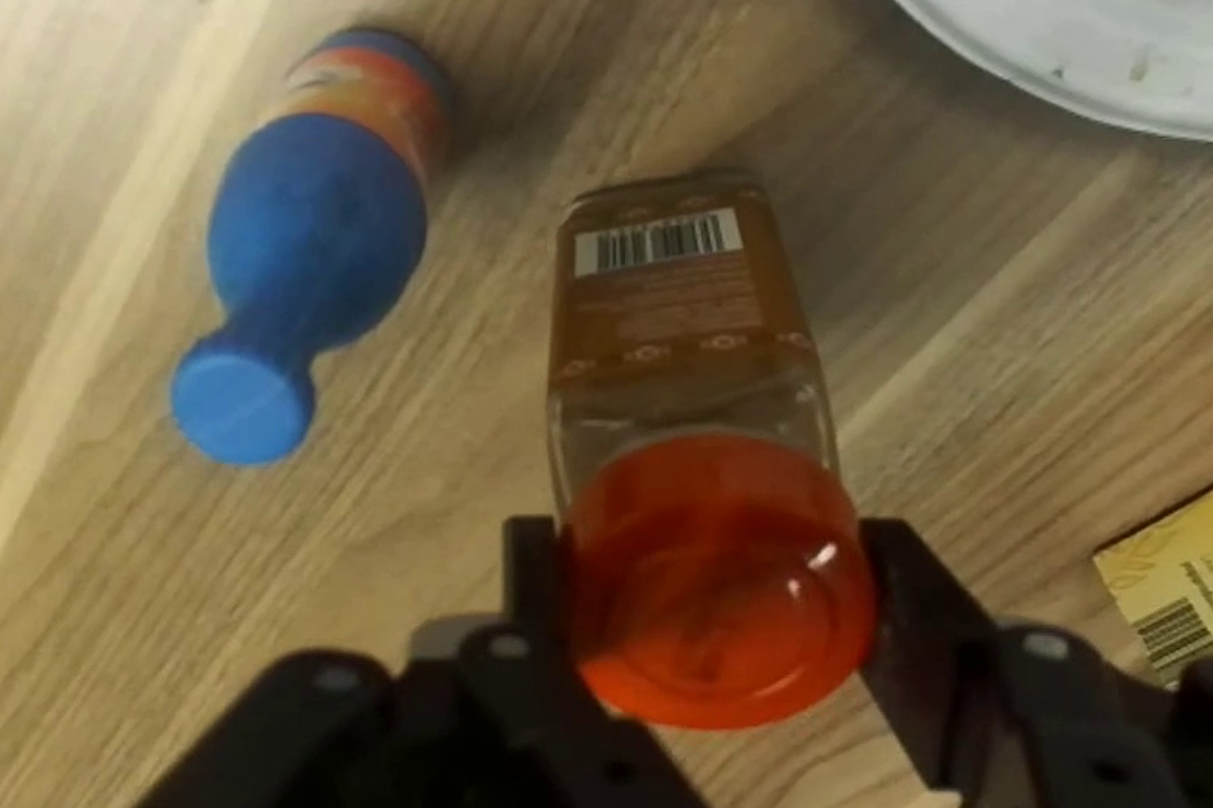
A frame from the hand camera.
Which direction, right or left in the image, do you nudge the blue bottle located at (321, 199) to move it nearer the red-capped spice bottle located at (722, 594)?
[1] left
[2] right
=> 2
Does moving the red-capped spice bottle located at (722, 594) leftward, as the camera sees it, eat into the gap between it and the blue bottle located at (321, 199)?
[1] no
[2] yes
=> 2
